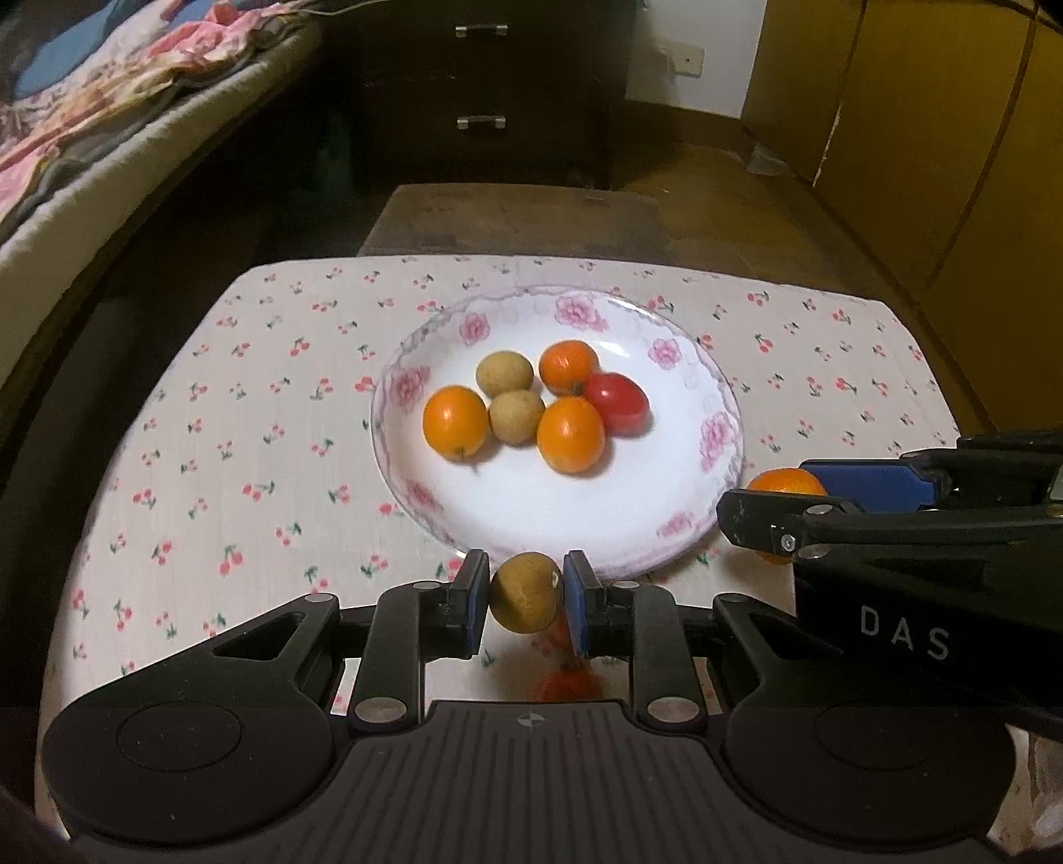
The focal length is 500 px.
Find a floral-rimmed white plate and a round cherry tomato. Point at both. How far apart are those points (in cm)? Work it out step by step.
Floral-rimmed white plate: at (655, 490), depth ≈ 24.9 cm
Round cherry tomato: at (622, 403), depth ≈ 25.3 cm
Offset across the image ≈ 4.8 cm
Depth offset = 25.3 - 24.9 = 0.4 cm
Distance = sqrt(offset across the image^2 + depth offset^2) = sqrt(4.8^2 + 0.4^2) = 4.8 cm
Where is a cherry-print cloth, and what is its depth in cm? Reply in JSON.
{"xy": [245, 496], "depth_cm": 24.1}
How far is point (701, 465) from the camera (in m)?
0.246
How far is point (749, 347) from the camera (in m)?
0.325
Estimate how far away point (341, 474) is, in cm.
25.5
